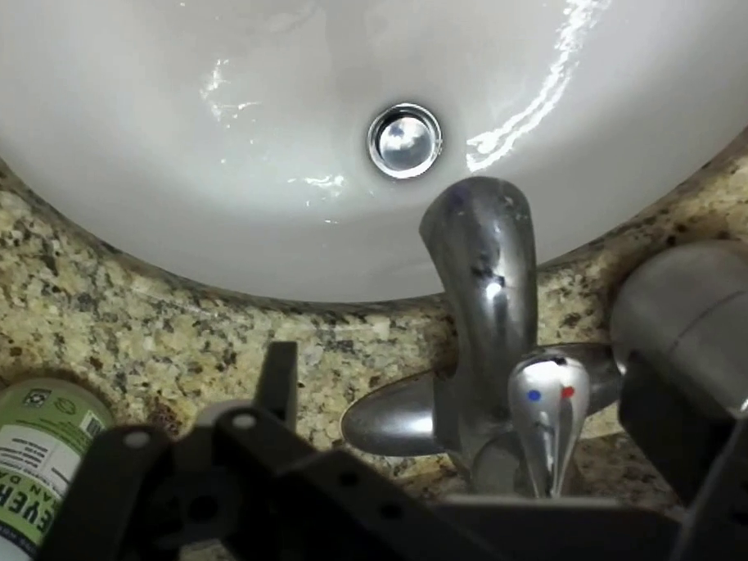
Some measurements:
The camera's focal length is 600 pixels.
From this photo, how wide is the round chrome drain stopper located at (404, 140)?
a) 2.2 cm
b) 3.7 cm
b
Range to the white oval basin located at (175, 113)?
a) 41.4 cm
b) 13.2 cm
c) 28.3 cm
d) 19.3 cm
c
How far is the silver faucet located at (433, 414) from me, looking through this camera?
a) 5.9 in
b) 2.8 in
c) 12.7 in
c
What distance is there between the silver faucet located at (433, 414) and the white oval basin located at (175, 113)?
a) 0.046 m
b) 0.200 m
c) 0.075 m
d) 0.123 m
b
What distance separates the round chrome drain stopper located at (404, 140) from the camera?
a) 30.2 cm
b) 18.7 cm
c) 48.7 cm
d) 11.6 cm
a
